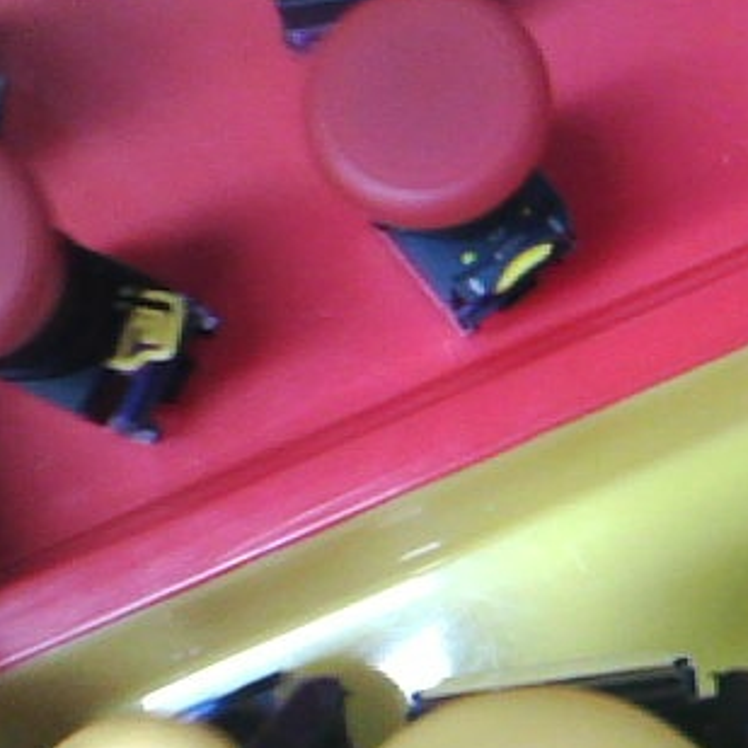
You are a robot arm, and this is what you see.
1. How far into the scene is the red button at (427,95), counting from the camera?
18.1 cm
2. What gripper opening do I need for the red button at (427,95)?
3.7 cm
